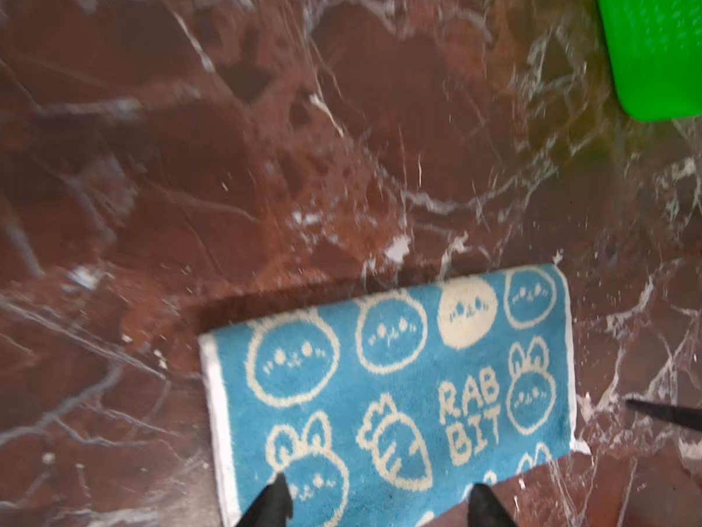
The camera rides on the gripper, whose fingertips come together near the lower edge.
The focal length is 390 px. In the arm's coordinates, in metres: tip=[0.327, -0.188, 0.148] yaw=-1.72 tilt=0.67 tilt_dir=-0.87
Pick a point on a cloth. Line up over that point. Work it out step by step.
Cloth: at (403, 395)
Spot straight below the gripper: (261, 393)
Offset right in the picture ~ 0.091 m
Offset up in the picture ~ -0.013 m
Picture right, in the arm's axes = (cos(yaw), sin(yaw)) = (cos(-1.72), sin(-1.72)) = (-0.149, -0.989)
Picture up, in the arm's axes = (-sin(yaw), cos(yaw)) = (0.989, -0.149)
Move = offset right * picture right + offset up * picture up = 0.091 * (-0.149, -0.989) + (-0.013) * (0.989, -0.149) = (-0.026, -0.088) m
Goal = tip + move = (0.327, -0.188) + (-0.026, -0.088) = (0.301, -0.276) m
Length of the move = sqrt((-0.026)**2 + (-0.088)**2) = 0.092 m
Lined up already (within 0.02 m)? 0.092 >= 0.02, so no
